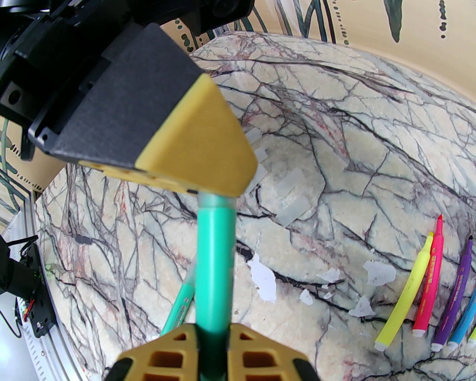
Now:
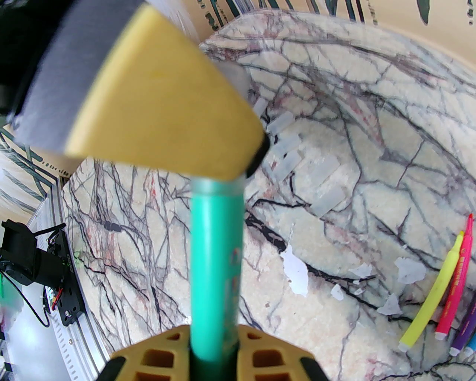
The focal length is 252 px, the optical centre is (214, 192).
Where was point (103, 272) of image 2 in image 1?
[74, 284]
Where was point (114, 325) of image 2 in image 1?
[85, 336]
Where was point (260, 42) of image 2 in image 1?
[232, 63]
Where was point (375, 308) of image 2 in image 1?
[346, 310]
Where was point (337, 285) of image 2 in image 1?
[306, 290]
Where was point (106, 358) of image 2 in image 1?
[78, 370]
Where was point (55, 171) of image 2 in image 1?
[29, 185]
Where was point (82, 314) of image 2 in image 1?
[54, 326]
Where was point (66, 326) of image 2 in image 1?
[38, 337]
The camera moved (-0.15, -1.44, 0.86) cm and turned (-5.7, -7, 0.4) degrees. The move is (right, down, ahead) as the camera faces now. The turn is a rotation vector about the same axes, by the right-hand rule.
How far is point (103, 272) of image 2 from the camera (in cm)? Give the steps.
Match in image 1: (74, 284)
Lens distortion: too large to triangulate
Depth ≈ 33.3 cm
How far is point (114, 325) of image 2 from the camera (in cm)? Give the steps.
Match in image 1: (85, 336)
Lens distortion: too large to triangulate
Depth ≈ 28.1 cm
